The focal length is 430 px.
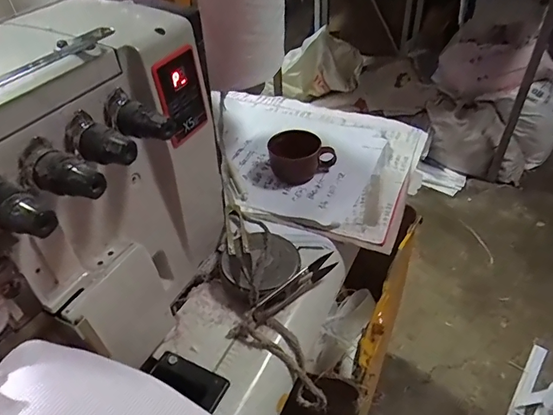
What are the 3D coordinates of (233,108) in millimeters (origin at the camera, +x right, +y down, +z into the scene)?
(-69, -159, 691)

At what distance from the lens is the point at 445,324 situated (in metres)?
1.209

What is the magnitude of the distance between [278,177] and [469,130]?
4.310 ft

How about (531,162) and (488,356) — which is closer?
(488,356)

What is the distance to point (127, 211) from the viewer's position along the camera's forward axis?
325 mm

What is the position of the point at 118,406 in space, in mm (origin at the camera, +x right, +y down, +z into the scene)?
(-89, 111, 241)

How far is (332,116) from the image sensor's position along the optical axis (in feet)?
2.230

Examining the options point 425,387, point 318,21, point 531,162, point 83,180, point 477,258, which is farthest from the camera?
point 318,21

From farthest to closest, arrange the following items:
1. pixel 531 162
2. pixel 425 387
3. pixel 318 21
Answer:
1. pixel 318 21
2. pixel 531 162
3. pixel 425 387

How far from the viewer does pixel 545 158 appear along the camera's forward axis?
1.622 m

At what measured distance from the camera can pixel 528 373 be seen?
1.105 metres

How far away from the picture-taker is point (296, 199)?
0.515m

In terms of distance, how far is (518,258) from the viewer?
140.3 centimetres

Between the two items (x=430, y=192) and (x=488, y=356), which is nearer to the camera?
(x=488, y=356)

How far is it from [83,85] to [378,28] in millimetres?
2727

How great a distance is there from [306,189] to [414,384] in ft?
2.700

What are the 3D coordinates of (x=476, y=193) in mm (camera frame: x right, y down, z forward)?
(776, -54, 1669)

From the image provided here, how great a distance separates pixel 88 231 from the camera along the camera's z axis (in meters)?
0.294

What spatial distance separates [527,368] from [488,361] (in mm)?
92

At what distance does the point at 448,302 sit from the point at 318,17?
6.735 ft

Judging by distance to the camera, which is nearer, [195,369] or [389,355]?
[195,369]

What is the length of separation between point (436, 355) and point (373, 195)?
0.806 metres

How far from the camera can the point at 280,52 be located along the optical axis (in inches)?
22.11
